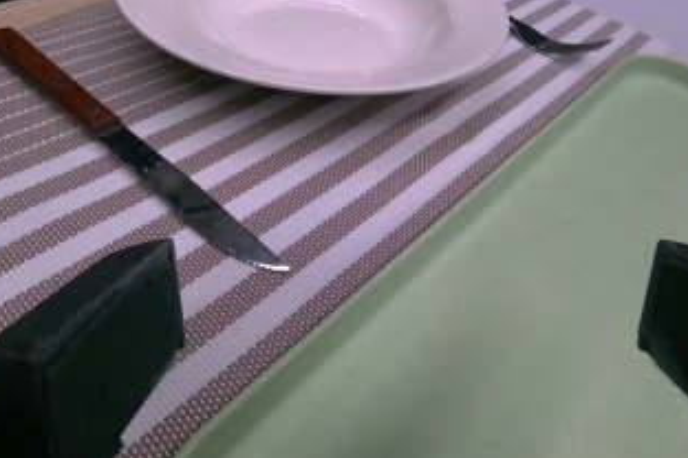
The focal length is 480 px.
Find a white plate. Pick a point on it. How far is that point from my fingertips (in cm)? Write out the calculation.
Where the fingertips would meet: pixel (409, 256), depth ~ 11.4 cm
White plate: pixel (334, 27), depth ~ 29.0 cm
Forward = object depth - fingertip depth = 29.0 - 11.4 = 17.6 cm
Right of the fingertips ~ -3.0 cm
Down from the fingertips ~ -12.7 cm
Straight-line distance = sqrt(forward**2 + right**2 + down**2) = sqrt(17.6**2 + (-3.0)**2 + (-12.7)**2) = 21.9 cm
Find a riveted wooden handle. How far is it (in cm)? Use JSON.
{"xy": [3, 40], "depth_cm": 23.4}
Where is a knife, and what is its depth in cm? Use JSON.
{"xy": [203, 214], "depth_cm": 18.9}
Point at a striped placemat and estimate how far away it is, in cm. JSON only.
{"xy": [338, 172], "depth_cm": 21.8}
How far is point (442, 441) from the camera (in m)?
0.143
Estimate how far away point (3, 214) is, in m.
0.178
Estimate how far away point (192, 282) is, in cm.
17.1
